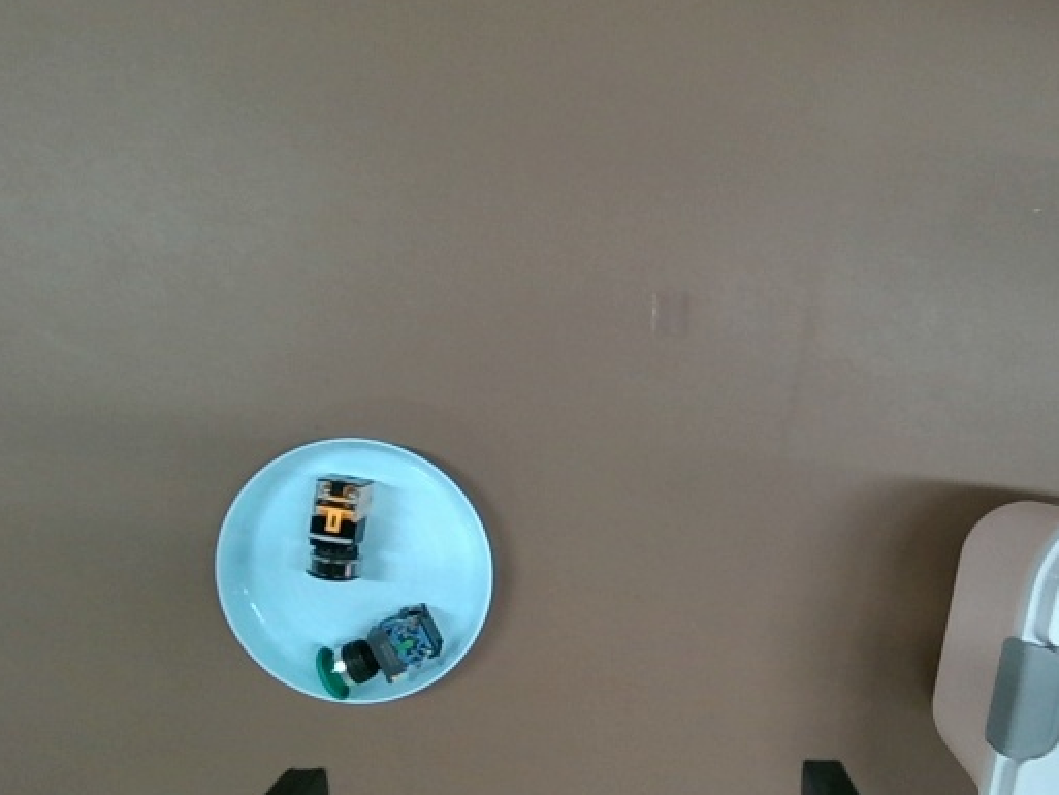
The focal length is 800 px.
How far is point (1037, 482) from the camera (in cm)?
57.2
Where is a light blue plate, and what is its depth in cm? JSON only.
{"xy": [424, 544], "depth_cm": 55.4}
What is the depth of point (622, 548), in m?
0.56
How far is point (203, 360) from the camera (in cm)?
53.1
